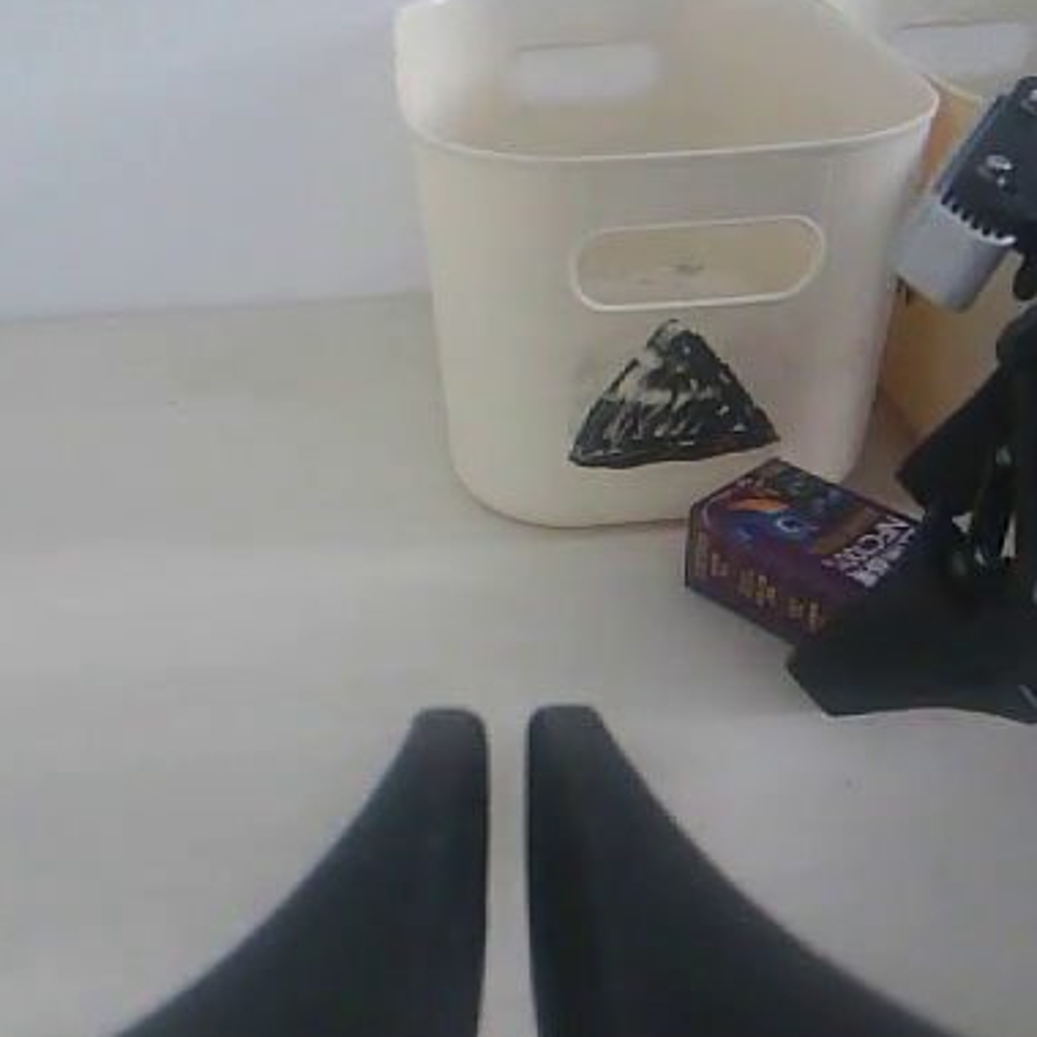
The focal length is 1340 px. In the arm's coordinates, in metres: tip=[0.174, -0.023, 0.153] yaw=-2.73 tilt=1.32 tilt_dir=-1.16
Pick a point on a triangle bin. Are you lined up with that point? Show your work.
Triangle bin: pixel (517, 309)
Going straight down, the gripper lands: below the picture
Offset right in the picture ≈ 0.000 m
Offset up in the picture ≈ 0.308 m
Picture right, in the arm's axes = (cos(yaw), sin(yaw)) = (cos(-2.73), sin(-2.73)) = (-0.916, -0.400)
Picture up, in the arm's axes = (-sin(yaw), cos(yaw)) = (0.400, -0.916)
Move = offset right × picture right + offset up × picture up = 0.000 × (-0.916, -0.400) + 0.308 × (0.400, -0.916) = (0.123, -0.282) m
Goal = tip + move = (0.174, -0.023) + (0.123, -0.282) = (0.297, -0.305) m
Length of the move = √(0.123² + (-0.282)²) = 0.308 m
Lined up (within 0.02 m)? 0.308 ≥ 0.02, so no
